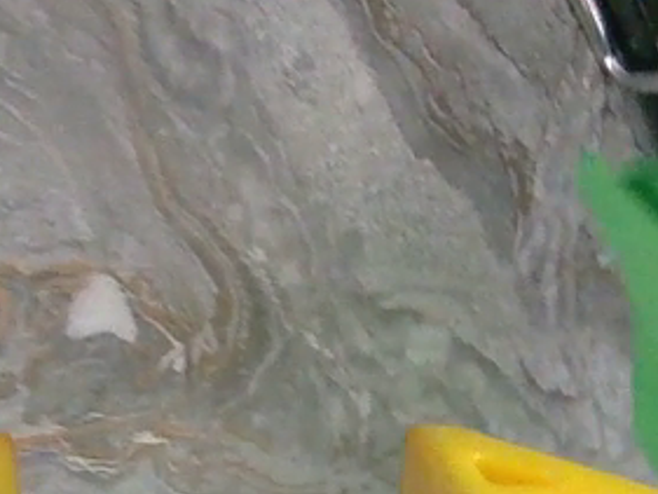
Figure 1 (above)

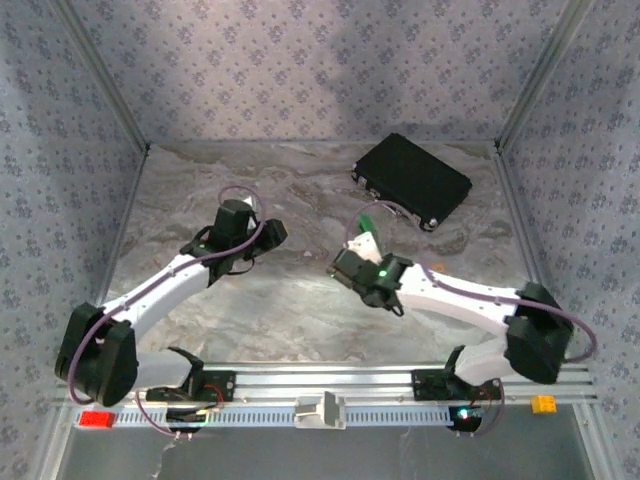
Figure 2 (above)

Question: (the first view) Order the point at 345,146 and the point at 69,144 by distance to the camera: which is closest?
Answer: point at 69,144

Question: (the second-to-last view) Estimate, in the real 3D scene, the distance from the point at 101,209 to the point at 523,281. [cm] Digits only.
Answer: 19.4

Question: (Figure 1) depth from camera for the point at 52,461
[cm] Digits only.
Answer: 23.1

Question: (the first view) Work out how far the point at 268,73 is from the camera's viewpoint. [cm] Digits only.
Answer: 28.8

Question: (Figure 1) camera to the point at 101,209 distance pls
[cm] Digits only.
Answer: 24.3

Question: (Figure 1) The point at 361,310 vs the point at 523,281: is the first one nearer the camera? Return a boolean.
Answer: true

